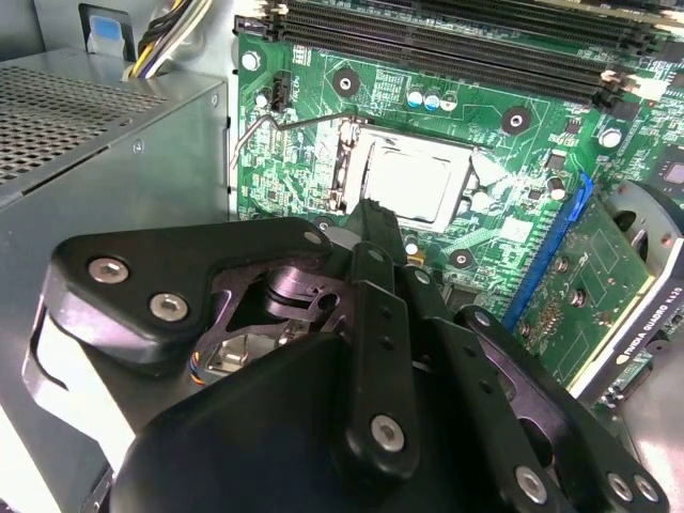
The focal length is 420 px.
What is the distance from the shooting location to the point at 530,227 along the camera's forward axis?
0.677ft

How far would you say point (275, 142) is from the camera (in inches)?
8.22

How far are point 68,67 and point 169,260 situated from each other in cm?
16.4

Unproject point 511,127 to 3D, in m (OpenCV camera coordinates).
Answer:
(0.074, -0.055, 0.182)

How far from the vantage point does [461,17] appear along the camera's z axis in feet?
0.52

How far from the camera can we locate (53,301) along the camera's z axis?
69 mm

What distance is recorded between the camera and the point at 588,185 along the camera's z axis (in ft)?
0.57

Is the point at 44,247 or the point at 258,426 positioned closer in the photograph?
the point at 258,426

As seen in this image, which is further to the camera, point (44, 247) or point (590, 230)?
point (590, 230)

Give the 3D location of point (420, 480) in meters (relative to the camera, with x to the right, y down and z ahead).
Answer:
(0.013, 0.036, 0.067)

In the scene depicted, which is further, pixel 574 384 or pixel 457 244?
pixel 457 244

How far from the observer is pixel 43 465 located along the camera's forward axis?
0.14m

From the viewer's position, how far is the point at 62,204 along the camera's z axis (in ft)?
0.39

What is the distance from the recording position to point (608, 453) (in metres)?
0.09

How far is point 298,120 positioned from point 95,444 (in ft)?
0.53

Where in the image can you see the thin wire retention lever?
(309, 121)

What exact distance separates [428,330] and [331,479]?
0.05 meters
